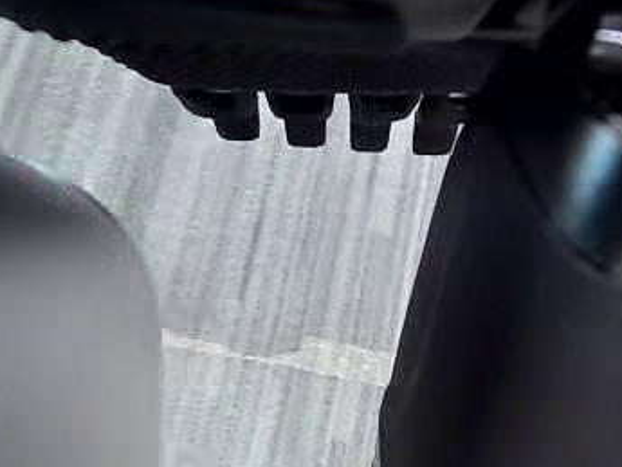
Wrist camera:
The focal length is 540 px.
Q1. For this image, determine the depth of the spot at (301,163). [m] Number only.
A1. 0.630

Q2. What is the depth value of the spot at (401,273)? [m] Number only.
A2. 0.669

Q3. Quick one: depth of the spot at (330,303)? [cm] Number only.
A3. 63.0

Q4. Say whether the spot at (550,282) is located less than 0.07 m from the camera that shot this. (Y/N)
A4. Y.

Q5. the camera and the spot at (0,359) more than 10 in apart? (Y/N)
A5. N.

